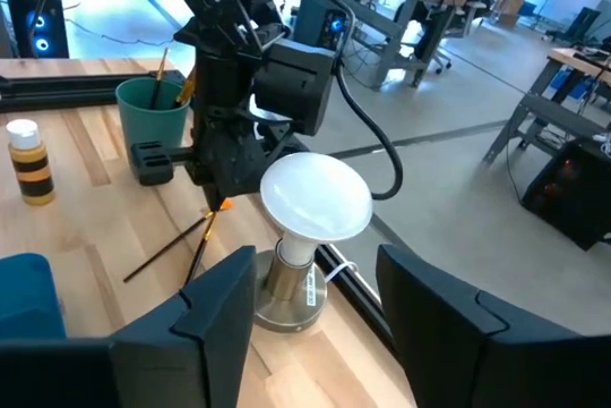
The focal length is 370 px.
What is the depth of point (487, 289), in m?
1.745
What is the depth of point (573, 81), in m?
2.597
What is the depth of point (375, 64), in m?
3.475
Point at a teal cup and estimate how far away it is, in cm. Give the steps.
Position in the image: (152, 125)
Endpoints: (123, 130), (184, 119)
Size in pixels = √((184 − 123)² + (130 − 119)²) = 62 px
Actual size ≈ 7.5 cm
Distance from the camera = focal length × actual size / size in pixels = 370 × 7.5 / 62 = 44.8 cm
